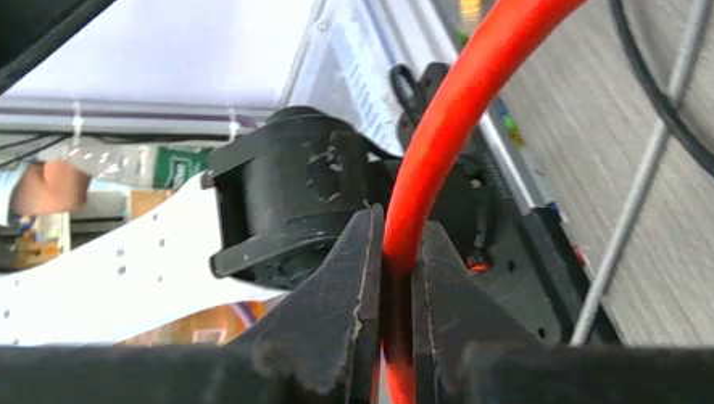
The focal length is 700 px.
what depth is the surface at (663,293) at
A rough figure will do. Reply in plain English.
Measured from the camera, the surface at (663,293) is 11 inches away.
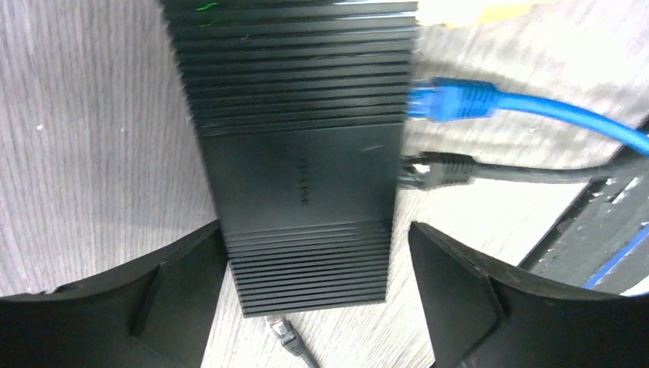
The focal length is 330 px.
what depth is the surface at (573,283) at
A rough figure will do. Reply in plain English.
Measured from the camera, the surface at (573,283) is 9 inches away.
